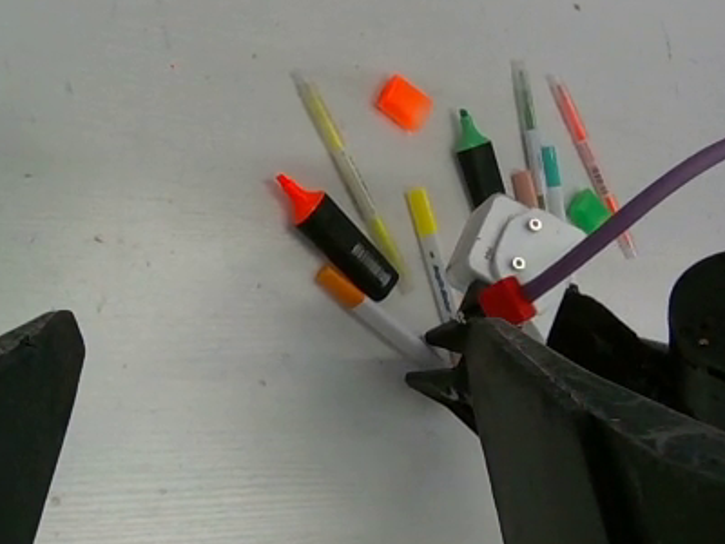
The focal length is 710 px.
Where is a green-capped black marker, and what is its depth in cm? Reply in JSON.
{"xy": [473, 149], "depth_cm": 47.8}
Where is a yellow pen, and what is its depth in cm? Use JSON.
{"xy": [312, 98], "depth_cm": 43.8}
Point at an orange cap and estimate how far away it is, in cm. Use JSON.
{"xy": [405, 104], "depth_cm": 46.1}
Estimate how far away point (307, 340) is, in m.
0.424
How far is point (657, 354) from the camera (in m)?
0.323
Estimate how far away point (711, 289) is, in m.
0.261
